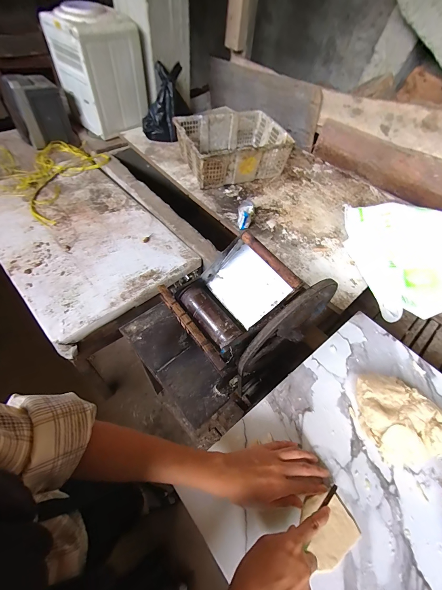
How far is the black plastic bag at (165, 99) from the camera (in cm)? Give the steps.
Edge pixels: (160, 61), (153, 141)
Real size ≈ 40.6 cm
Size in pixels = √((160 − 153)² + (141 − 61)²) = 80 px
Focal length ≈ 260 px
Depth = focal length × real size ÷ size in pixels = 260 × 40.6 ÷ 80 = 131.9 cm
